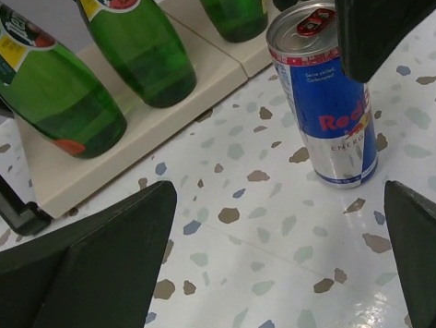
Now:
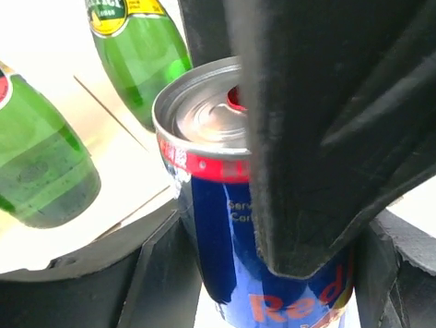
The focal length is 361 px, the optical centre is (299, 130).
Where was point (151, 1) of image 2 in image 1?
out of view
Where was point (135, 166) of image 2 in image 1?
[221, 68]
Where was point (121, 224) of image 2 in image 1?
[214, 113]
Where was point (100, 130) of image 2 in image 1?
[190, 46]
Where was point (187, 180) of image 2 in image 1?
moved
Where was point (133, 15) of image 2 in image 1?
out of view
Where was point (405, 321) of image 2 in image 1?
on the gripper
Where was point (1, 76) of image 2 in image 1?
out of view
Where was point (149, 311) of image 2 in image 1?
on the gripper
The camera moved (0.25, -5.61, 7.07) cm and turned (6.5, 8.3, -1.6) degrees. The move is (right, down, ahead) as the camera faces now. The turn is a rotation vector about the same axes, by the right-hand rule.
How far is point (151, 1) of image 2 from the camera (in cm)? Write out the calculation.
Match in image 1: out of view, so can't triangulate
Estimated depth ≈ 26.9 cm
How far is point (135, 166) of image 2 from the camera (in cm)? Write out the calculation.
Match in image 1: (221, 68)
Lens distortion: small
Without the rotation = (221, 68) rotated by (-6.5, -8.3, 1.6) degrees = (167, 105)
Shift in y = 105 - 166 = -61 px
Pixels from centre = 105 - 130 = -25 px
Depth = (focal length * move down - pixels from centre * move ahead) / shift = (361 * (-5.61) - (-25) * 7.07) / (-61) = (-2025.21 - (-176.75)) / (-61) = -1848.46 / (-61) = 30.3 cm
